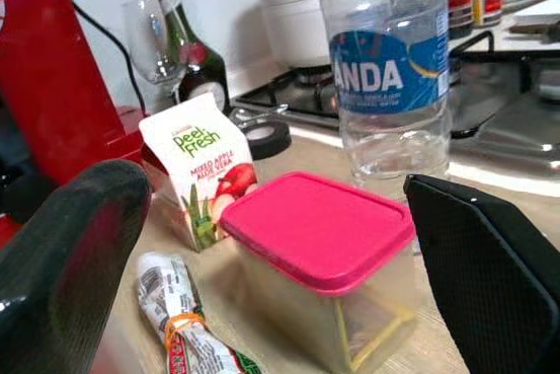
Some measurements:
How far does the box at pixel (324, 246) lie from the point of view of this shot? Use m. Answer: Approximately 0.18 metres.
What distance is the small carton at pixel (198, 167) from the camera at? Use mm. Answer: Estimated at 302 millimetres.
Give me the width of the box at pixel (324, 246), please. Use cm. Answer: About 11 centimetres across.
